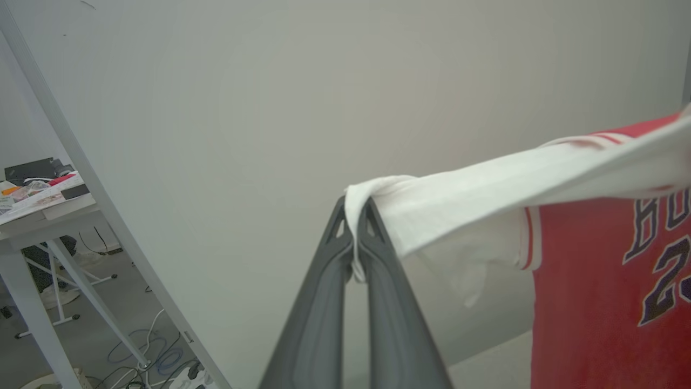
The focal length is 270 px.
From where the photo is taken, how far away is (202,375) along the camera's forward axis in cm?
94.2

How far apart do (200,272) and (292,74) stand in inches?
15.55

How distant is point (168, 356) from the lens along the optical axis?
110.3 cm

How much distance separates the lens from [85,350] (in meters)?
1.244

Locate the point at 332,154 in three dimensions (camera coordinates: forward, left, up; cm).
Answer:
(42.7, 1.9, 5.1)

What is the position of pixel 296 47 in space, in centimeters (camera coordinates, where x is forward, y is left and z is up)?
(36.6, 6.7, 19.4)

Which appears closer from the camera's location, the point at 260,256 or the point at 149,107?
the point at 149,107

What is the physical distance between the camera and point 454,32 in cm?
38.7

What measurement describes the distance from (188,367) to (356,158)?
112.1cm

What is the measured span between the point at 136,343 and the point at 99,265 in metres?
1.464

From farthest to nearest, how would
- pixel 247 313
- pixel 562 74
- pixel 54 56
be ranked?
pixel 247 313 > pixel 562 74 > pixel 54 56

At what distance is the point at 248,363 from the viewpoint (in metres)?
0.583

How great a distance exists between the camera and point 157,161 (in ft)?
1.318

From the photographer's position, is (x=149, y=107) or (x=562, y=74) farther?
(x=562, y=74)

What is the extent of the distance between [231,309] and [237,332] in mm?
62

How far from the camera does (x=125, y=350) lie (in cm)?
118.3

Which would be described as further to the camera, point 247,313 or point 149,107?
point 247,313

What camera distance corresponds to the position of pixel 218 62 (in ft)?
1.183

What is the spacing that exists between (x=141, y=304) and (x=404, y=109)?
1.916 m

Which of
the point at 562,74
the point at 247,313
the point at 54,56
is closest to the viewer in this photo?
the point at 54,56

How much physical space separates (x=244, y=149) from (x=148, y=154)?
0.144 meters

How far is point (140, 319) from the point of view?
4.596 feet

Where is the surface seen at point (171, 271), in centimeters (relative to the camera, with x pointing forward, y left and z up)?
(48.3, 32.3, -15.9)
